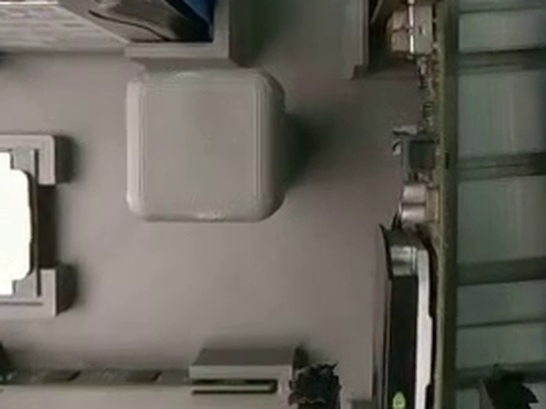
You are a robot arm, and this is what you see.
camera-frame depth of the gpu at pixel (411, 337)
around 20.9 centimeters
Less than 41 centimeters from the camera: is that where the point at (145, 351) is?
yes
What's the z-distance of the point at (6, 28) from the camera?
around 22.8 centimeters
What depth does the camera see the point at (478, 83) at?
around 28.2 centimeters
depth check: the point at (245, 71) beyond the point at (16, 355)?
no
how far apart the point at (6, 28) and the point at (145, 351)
around 12.7 centimeters
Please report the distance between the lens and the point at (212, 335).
around 29.2 centimeters
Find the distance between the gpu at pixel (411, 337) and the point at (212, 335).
around 10.3 centimeters
